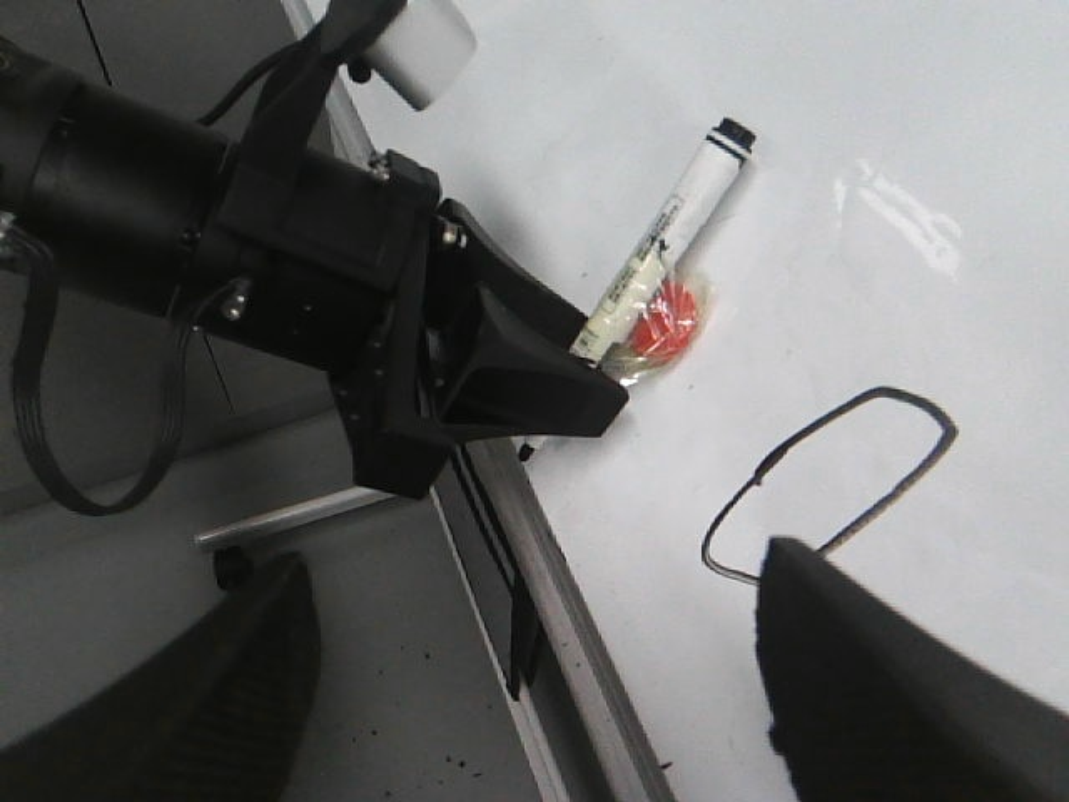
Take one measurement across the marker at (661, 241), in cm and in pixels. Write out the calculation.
Actual size ≈ 1.4 cm
Edge pixels: (647, 233), (682, 255)
Size in pixels = √((682 - 647)² + (255 - 233)²) = 41 px
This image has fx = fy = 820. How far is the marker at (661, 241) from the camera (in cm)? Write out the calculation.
Distance from the camera = focal length × actual size / size in pixels = 820 × 1.4 / 41 = 28.0 cm
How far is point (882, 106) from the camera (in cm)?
24.3
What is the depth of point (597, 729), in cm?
27.7
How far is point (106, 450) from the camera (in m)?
1.24
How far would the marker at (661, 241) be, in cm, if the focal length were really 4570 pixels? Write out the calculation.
Distance from the camera = focal length × actual size / size in pixels = 4570 × 1.4 / 41 = 156.0 cm
